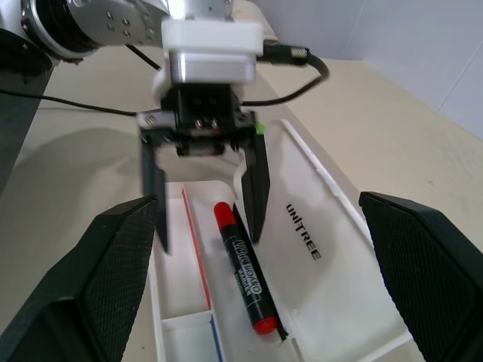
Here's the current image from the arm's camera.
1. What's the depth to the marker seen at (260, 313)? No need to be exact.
I'd say 9 in.
